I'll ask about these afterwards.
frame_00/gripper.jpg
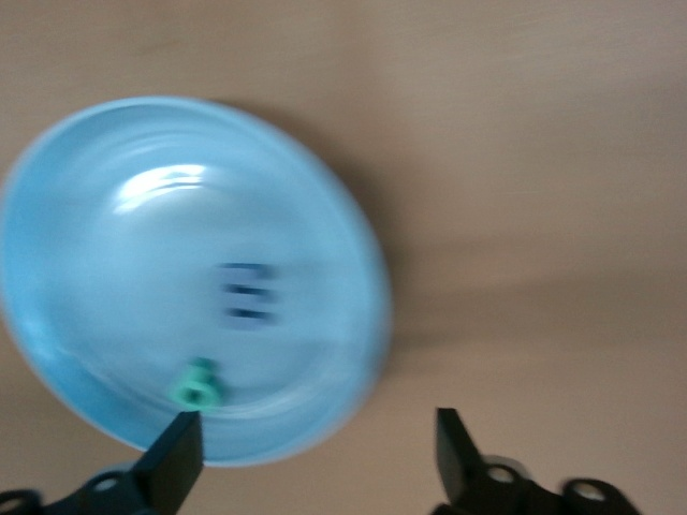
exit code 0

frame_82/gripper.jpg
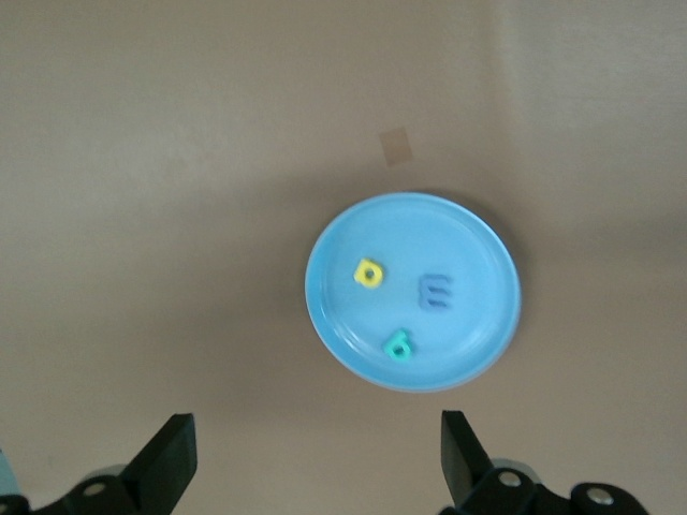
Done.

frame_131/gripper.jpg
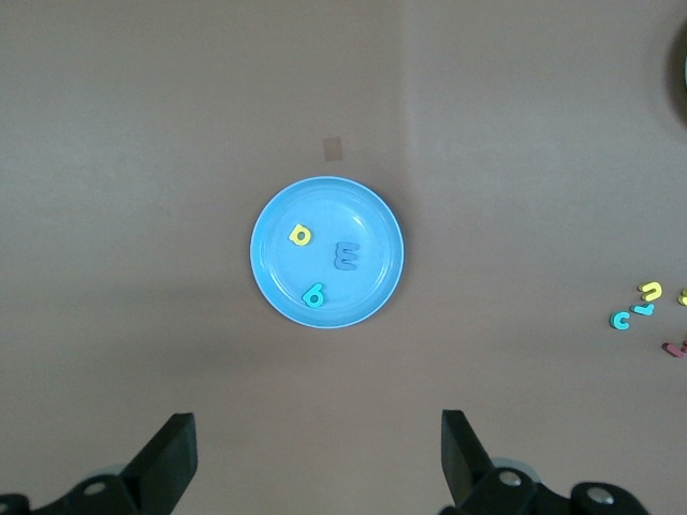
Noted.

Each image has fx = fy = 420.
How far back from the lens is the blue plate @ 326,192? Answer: About 54.2 cm.
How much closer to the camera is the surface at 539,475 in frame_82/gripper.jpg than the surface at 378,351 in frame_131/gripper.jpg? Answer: 13.4 cm.
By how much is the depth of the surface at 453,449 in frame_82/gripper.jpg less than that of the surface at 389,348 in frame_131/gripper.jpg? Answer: 44.5 cm.
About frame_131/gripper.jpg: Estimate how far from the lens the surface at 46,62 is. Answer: About 53.1 cm.
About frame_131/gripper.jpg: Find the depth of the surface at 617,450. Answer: About 59.3 cm.
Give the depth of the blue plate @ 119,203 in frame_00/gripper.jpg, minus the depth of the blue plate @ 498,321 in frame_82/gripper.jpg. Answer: -17.5 cm.
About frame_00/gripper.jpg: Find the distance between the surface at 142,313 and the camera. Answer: About 23.1 cm.
